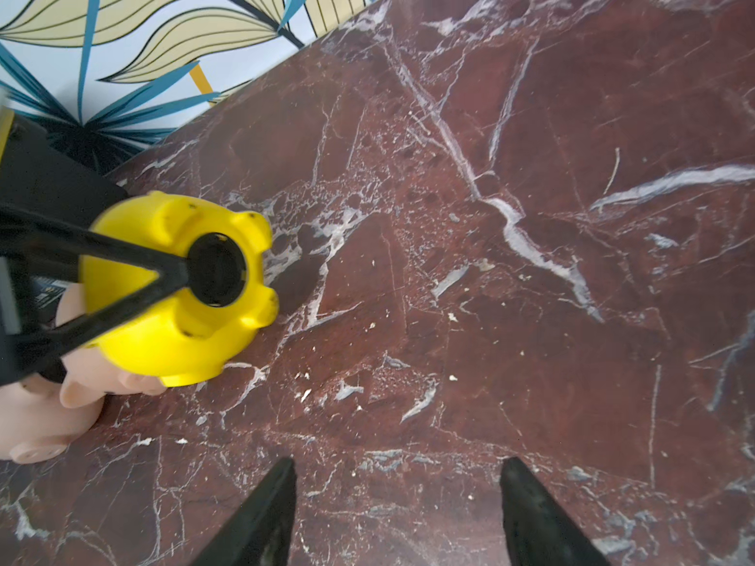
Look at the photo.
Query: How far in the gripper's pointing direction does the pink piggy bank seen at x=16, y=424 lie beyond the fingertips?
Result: 5.8in
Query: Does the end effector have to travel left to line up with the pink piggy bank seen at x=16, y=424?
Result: yes
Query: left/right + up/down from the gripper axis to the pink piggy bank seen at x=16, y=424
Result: left 13.5in, down 5.8in
